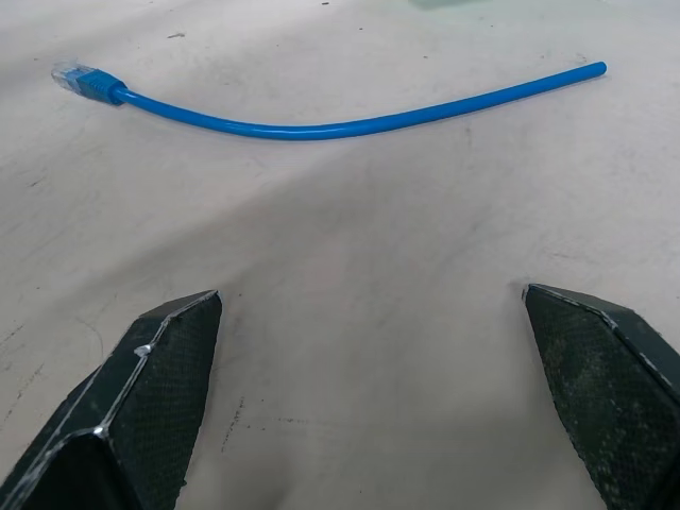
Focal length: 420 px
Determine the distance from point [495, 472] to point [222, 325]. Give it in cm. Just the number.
7.0
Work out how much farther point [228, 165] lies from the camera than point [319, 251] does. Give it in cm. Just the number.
2.3
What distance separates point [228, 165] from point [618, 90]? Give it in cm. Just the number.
14.4
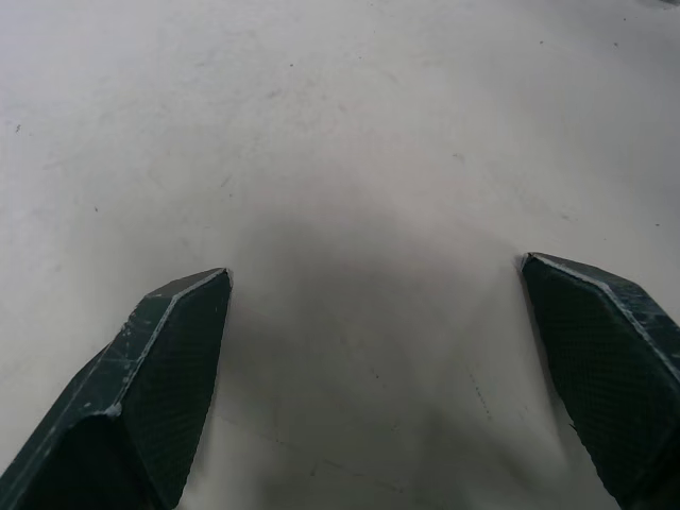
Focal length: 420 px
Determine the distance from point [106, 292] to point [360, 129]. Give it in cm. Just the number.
8.3
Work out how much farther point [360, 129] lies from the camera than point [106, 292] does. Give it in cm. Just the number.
2.3
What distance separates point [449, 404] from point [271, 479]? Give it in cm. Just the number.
4.0
